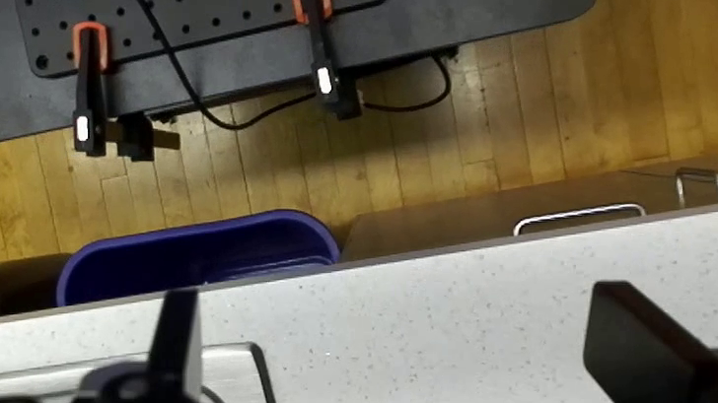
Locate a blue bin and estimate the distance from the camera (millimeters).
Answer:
(198, 262), 1082 millimeters

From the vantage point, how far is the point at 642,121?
1362 millimetres

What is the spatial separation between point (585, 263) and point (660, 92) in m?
0.948

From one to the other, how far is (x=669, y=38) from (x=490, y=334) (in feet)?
3.318

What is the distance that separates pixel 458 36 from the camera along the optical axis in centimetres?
58.0

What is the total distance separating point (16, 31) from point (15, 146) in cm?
93.4

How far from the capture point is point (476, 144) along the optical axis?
4.509ft

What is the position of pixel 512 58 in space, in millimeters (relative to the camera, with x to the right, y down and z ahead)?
(270, -256, 1361)

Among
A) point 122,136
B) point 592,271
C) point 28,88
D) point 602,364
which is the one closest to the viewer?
point 602,364

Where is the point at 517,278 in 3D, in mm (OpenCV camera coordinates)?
(108, 54, 517)

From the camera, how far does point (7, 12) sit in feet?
1.909

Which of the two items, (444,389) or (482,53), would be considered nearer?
(444,389)

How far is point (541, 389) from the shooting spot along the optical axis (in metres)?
0.522

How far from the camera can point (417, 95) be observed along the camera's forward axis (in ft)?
4.495

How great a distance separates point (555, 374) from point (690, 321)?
0.094 meters

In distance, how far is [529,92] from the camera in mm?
1364

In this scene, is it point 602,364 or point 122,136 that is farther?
point 122,136

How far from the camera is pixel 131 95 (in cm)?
58.9
